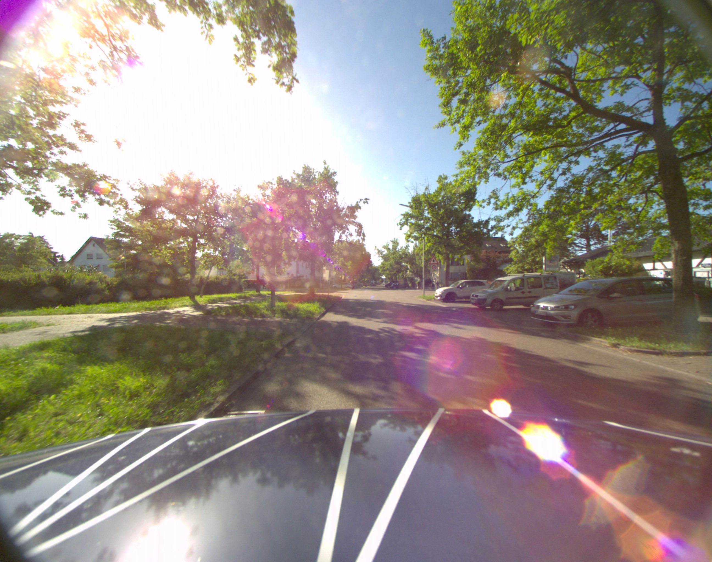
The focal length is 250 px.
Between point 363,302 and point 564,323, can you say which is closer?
point 564,323

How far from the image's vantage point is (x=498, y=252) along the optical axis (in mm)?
39676

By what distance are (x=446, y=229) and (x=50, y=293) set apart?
88.6 feet

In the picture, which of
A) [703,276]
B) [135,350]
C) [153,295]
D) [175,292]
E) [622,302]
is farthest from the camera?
[175,292]

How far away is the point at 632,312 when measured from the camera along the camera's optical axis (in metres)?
7.31

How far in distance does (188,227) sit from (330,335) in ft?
52.7

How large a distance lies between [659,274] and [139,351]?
25906 mm

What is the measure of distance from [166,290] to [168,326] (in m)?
19.2

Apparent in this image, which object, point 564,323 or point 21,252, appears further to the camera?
point 21,252

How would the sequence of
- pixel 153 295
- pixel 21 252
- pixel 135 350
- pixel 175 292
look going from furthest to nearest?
pixel 21 252, pixel 175 292, pixel 153 295, pixel 135 350

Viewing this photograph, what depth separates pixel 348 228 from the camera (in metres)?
21.0

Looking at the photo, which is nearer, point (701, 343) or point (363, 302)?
point (701, 343)

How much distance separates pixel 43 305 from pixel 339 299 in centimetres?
1887

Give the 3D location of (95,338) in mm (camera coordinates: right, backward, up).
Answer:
(-6359, -6067, -1330)

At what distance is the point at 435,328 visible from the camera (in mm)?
8795

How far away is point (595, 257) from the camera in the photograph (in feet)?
72.8

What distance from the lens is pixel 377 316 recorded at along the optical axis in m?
11.6

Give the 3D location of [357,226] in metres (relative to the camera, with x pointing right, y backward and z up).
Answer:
(0.04, -20.95, 4.82)

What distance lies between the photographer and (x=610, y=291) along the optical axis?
7.49m

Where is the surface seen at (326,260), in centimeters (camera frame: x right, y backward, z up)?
(-286, -2334, 214)

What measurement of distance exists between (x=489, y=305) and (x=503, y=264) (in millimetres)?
31536

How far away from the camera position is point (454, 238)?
71.0 feet

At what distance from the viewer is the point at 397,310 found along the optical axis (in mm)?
13769
